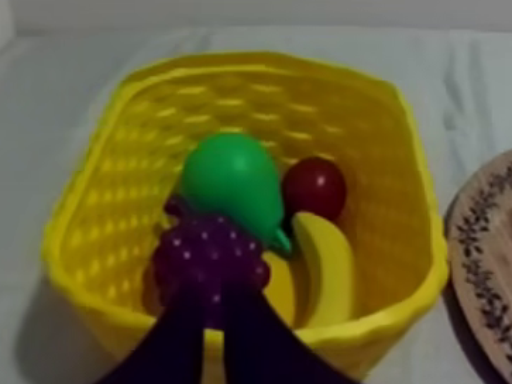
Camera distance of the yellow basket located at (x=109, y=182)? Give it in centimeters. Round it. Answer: roughly 34 centimeters
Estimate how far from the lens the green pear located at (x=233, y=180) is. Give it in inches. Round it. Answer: roughly 14 inches
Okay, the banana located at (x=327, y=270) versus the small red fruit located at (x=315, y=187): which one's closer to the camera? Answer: the banana
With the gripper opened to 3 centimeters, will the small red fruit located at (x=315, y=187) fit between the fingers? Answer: no
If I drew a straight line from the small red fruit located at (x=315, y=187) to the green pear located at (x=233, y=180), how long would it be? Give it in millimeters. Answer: roughly 59 millimeters
